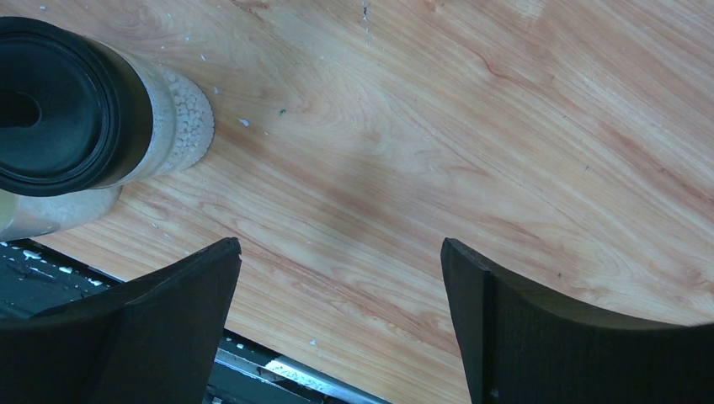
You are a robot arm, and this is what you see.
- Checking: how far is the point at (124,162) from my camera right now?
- 5.5 in
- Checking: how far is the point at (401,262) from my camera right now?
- 10.3 in
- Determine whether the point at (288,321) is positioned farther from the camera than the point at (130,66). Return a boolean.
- true
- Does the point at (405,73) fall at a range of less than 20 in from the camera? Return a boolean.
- true
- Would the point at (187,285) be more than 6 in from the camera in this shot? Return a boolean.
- false
